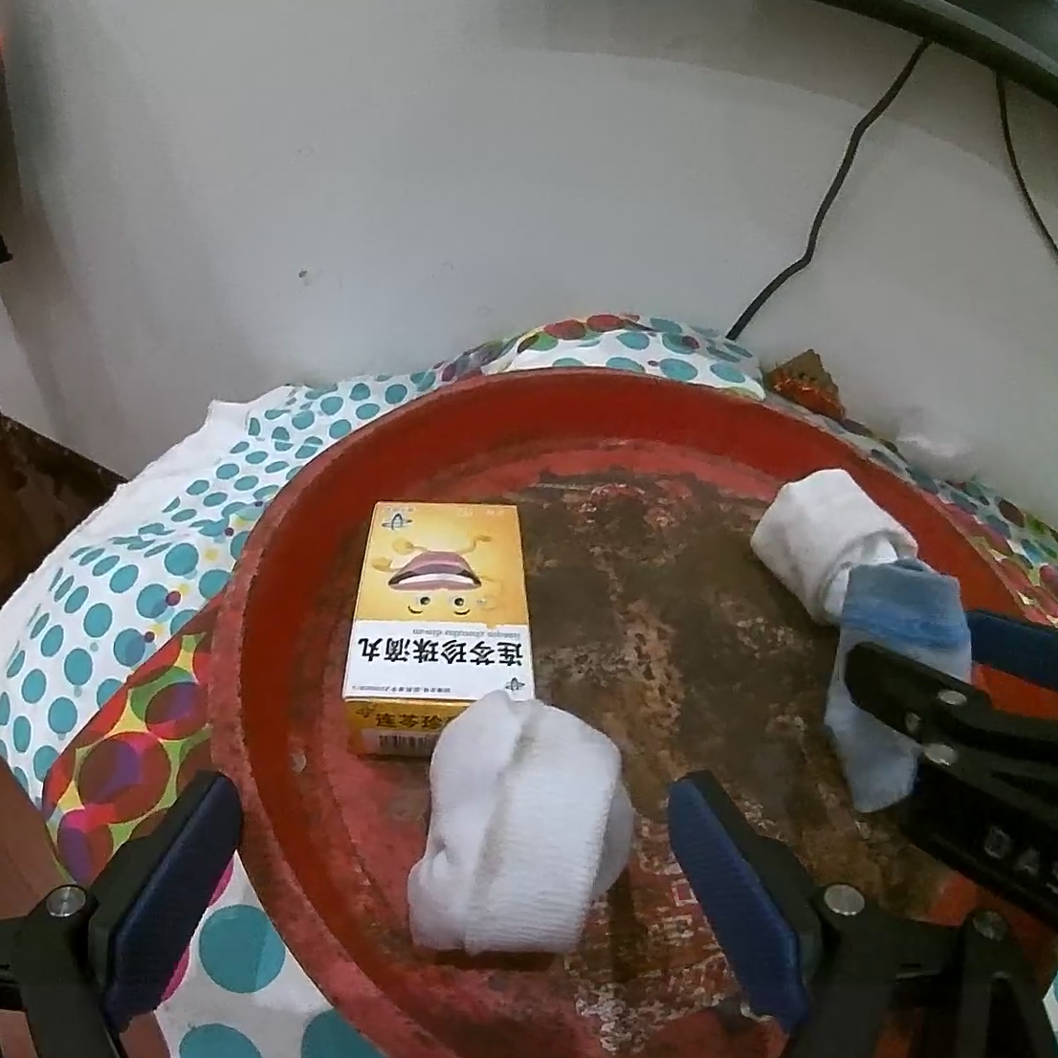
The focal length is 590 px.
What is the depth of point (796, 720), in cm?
18.1
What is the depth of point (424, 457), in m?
0.256
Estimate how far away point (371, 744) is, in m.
0.164
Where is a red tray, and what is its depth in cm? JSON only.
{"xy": [607, 1056], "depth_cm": 11.2}
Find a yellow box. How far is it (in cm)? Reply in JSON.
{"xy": [443, 625], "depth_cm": 16.7}
